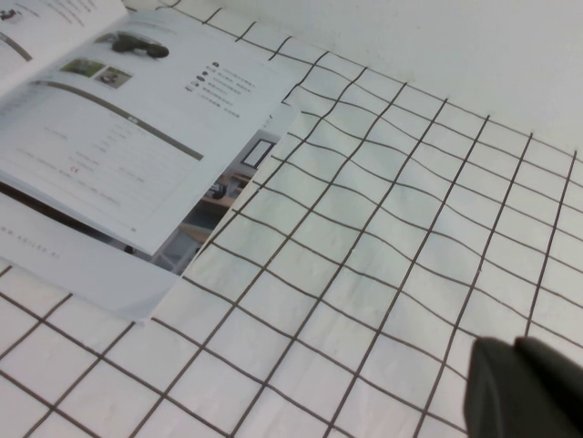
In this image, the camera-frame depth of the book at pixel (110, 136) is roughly 18.1 in.
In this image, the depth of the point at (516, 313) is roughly 17.0 in.
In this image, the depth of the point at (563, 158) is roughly 22.6 in.
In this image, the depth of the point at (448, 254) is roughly 18.1 in.
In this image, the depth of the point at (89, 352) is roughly 13.9 in.
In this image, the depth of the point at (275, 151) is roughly 20.0 in.
